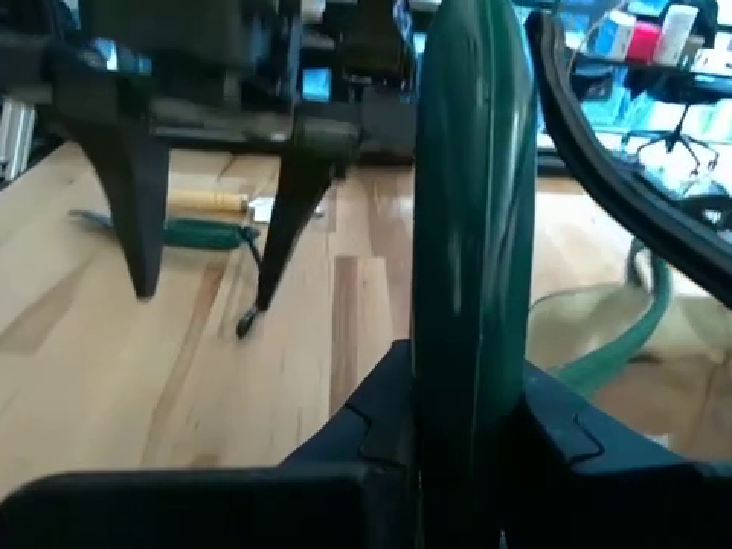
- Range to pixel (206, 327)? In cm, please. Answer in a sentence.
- From the viewpoint of this photo, pixel (206, 327) is 35.3 centimetres away.
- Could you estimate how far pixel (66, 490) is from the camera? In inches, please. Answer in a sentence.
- Pixel (66, 490) lies at roughly 1.4 inches from the camera.
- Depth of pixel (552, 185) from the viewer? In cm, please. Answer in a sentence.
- The z-distance from the camera to pixel (552, 185) is 61.9 centimetres.
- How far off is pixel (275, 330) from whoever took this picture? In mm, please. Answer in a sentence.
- Looking through the camera, pixel (275, 330) is about 356 millimetres away.
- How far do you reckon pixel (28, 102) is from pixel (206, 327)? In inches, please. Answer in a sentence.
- The real-world distance between pixel (28, 102) and pixel (206, 327) is approximately 7.4 inches.
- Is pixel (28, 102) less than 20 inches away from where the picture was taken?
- yes
